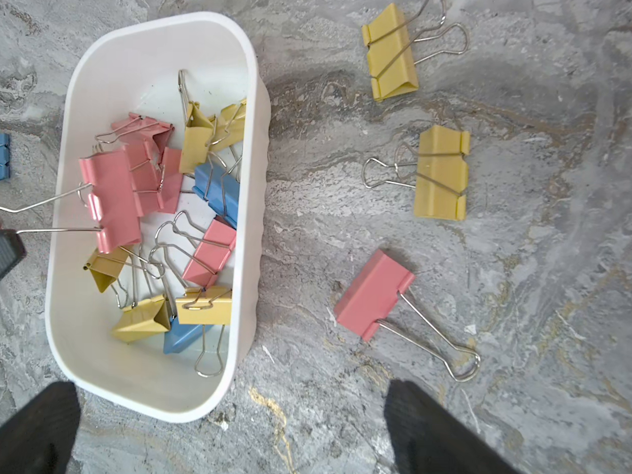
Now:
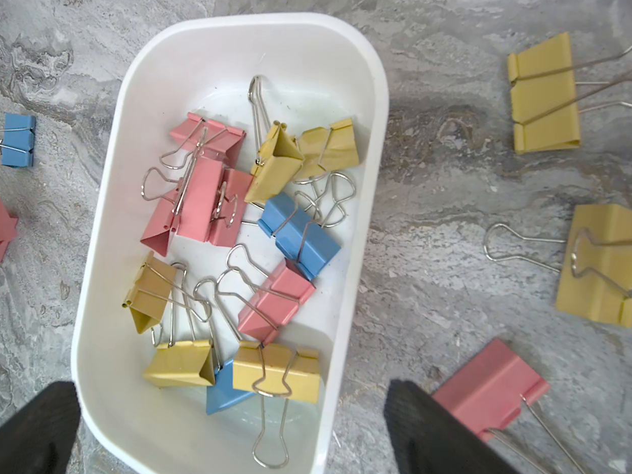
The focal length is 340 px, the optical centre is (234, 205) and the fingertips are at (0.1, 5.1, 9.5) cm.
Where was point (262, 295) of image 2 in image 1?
[198, 246]
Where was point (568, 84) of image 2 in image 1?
[397, 41]
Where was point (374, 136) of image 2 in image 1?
[248, 97]
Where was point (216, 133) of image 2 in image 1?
[153, 122]
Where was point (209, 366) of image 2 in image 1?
[164, 314]
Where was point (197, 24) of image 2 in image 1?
[119, 32]
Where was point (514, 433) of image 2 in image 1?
[397, 321]
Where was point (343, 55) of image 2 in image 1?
[230, 41]
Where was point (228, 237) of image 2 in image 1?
[171, 206]
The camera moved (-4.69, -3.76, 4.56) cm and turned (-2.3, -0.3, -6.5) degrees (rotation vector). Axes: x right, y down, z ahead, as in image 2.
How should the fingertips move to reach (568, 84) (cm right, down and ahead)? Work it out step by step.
In image 1: (397, 41)
Lens distortion: small
With the camera's turn undone = (397, 41) rotated by (2.3, 0.3, 6.5) degrees = (421, 44)
Parallax in x = 421 - 568 = -147 px
Pixels from centre = 421 - 234 = 187 px
Depth = (focal length × move right - pixels from centre × move ahead) / parallax = (340 × (-4.69) - 187 × 4.56) / (-147) = (-1594.6 - 852.72) / (-147) = -2447.32 / (-147) = 16.6 cm
Right of the camera ≈ 16.4 cm
Down from the camera ≈ -5.5 cm
From the fingertips = (right, down, depth) - fingertips = (16.4, -5.5, 16.6) - (0.1, 5.1, 9.5) = (16.3, -10.6, 7.1) cm
If I closed now, would that point be between the fingertips? no
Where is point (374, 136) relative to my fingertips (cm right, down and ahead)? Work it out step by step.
In image 1: (248, 97)
Lens distortion: small
With the camera's turn undone = (248, 97) rotated by (2.3, 0.3, 6.5) degrees = (263, 84)
Parallax in x = 263 - 374 = -111 px
Pixels from centre = 263 - 234 = 29 px
Depth = (focal length × move right - pixels from centre × move ahead) / parallax = (340 × (-4.69) - 29 × 4.56) / (-111) = (-1594.6 - 132.24) / (-111) = -1726.84 / (-111) = 15.6 cm
Right of the camera ≈ 6.4 cm
Down from the camera ≈ -2.9 cm
From the fingertips = (right, down, depth) - fingertips = (6.4, -2.9, 15.6) - (0.1, 5.1, 9.5) = (6.3, -8.0, 6.1) cm
If I closed now, would that point be between the fingertips? no
